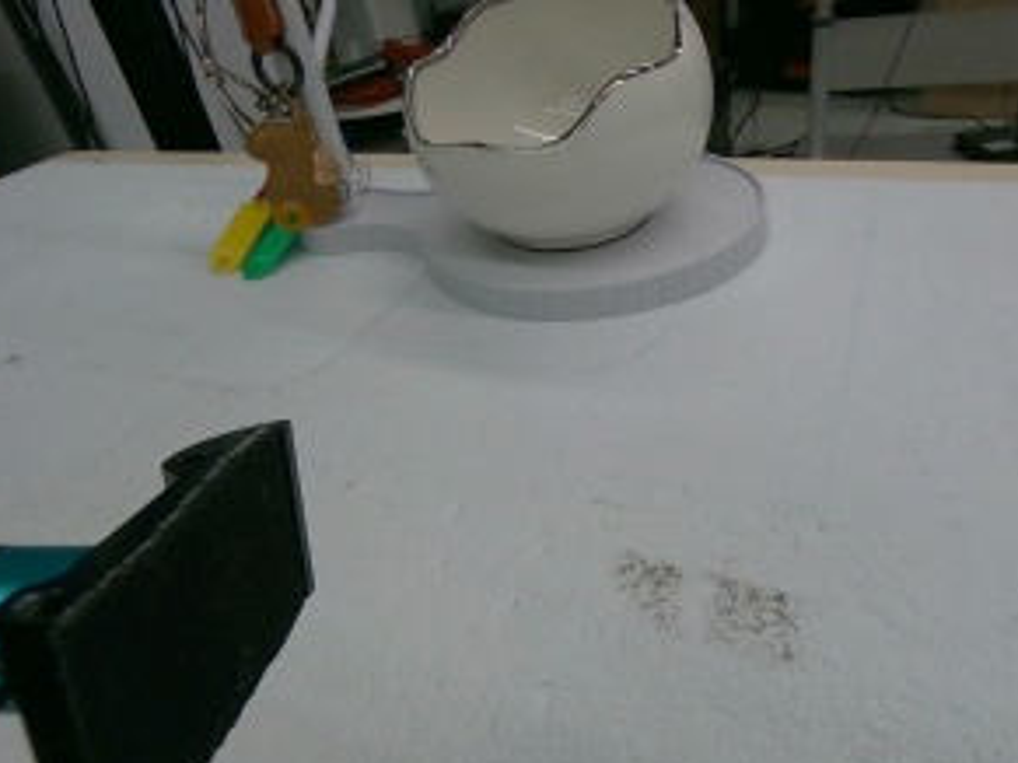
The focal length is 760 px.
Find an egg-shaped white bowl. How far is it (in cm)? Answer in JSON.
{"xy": [561, 92], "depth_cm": 37.5}
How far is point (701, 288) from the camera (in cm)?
32.5
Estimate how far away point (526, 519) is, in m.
0.231
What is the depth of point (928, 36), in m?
1.623
